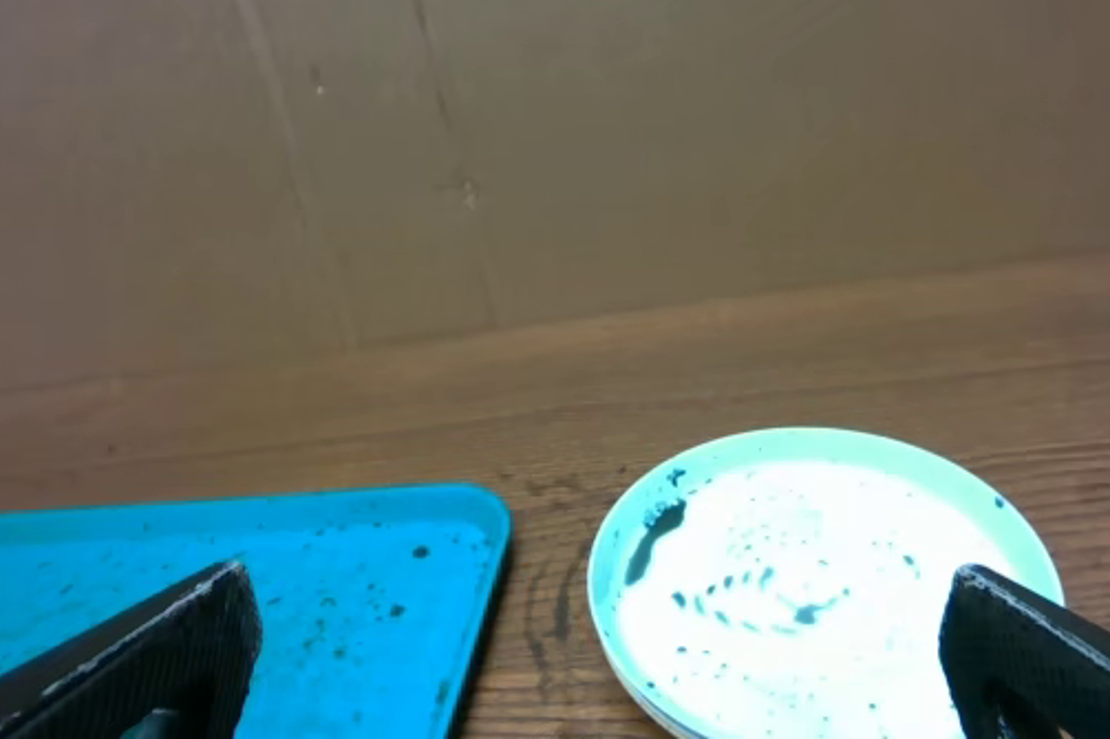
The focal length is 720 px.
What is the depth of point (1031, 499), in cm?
34.4
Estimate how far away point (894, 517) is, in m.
0.329
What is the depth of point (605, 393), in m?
0.510
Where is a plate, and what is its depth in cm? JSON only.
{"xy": [782, 548], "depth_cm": 32.8}
